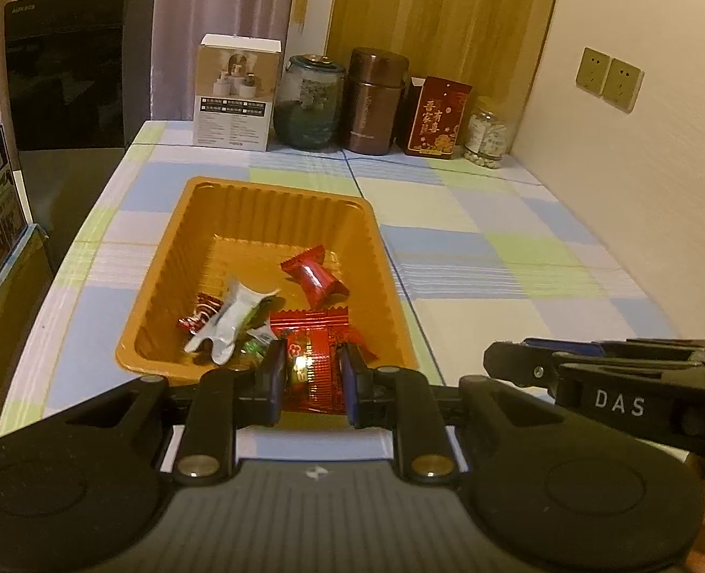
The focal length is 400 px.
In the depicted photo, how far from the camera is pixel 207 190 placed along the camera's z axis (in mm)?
423

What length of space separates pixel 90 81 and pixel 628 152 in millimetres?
1098

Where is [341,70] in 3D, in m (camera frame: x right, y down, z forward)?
(-0.013, -0.378, 0.634)

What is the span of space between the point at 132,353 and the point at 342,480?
0.750 ft

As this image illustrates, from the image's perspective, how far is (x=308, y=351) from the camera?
14.9 centimetres

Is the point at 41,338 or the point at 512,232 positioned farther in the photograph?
the point at 512,232

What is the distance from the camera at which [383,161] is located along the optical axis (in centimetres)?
73.0

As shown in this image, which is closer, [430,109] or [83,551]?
[83,551]

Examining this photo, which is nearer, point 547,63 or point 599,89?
point 599,89

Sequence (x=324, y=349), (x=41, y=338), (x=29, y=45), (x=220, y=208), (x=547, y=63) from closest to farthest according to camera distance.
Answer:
1. (x=324, y=349)
2. (x=41, y=338)
3. (x=220, y=208)
4. (x=29, y=45)
5. (x=547, y=63)

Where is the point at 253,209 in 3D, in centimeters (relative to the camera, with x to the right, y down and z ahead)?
(-11.3, -8.8, 44.6)

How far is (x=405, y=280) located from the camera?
18.78 inches

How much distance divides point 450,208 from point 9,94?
101.0 centimetres

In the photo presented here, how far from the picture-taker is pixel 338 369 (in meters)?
0.14

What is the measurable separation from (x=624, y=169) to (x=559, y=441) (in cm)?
75.8

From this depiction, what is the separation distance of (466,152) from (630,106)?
0.39m

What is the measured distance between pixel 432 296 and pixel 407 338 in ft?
0.53

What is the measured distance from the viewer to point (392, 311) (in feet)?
1.09

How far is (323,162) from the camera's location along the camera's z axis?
26.77 inches

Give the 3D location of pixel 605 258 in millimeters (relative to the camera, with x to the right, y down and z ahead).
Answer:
(470, -41, 633)

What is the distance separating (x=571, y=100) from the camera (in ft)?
2.32

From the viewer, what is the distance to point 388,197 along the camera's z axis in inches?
24.70

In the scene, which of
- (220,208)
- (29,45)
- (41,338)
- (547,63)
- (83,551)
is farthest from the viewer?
(547,63)
